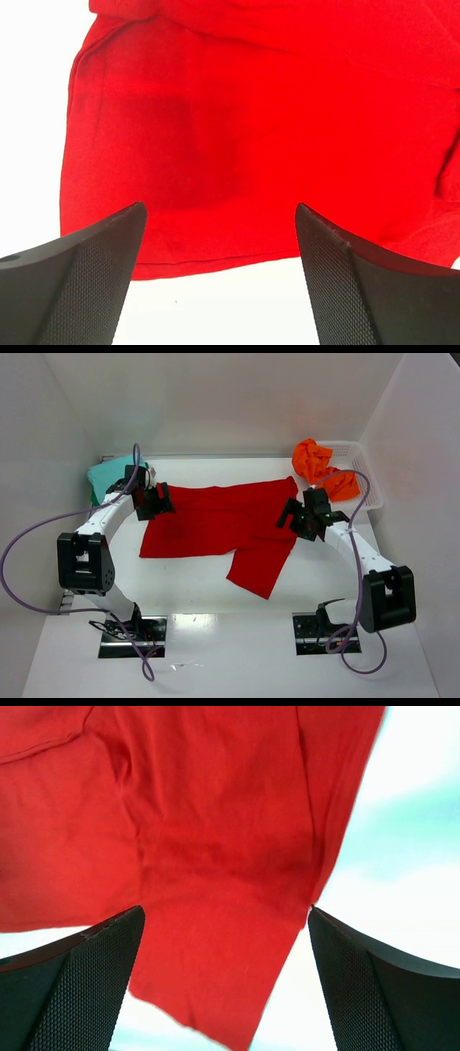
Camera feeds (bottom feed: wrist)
[request] From the jaws, how far left or right is the red shirt at (201, 850)?
[a] left by 2.5 centimetres
[b] right by 2.5 centimetres
[reply] [a]
[request] Given the gripper's current pointing direction, how far ahead of the fingertips is the red shirt at (201, 850)?
[a] 9.4 centimetres
[b] 52.0 centimetres
[c] 16.6 centimetres
[d] 29.4 centimetres
[reply] [a]
